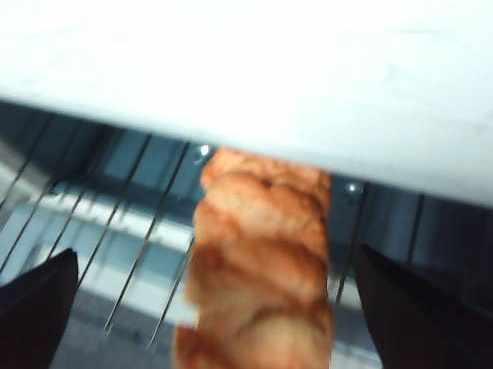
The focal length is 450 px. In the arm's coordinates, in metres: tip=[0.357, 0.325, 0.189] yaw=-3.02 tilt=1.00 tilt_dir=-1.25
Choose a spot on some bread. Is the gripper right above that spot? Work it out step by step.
Bread: at (259, 284)
Spot straight below the gripper: (246, 295)
Gap right in the picture ~ 0.004 m
Gap up in the picture ~ 0.003 m
Picture right, in the arm's axes = (cos(yaw), sin(yaw)) = (cos(-3.02), sin(-3.02)) = (-0.993, -0.121)
Picture up, in the arm's axes = (-sin(yaw), cos(yaw)) = (0.121, -0.993)
Move = gap right * picture right + gap up * picture up = 0.004 * (-0.993, -0.121) + 0.003 * (0.121, -0.993) = (-0.004, -0.003) m
New position = tip + move = (0.357, 0.325) + (-0.004, -0.003) = (0.353, 0.322) m
Length of the move = sqrt((-0.004)**2 + (-0.003)**2) = 0.005 m
Lined up (within 0.02 m)? 0.005 < 0.02, so yes
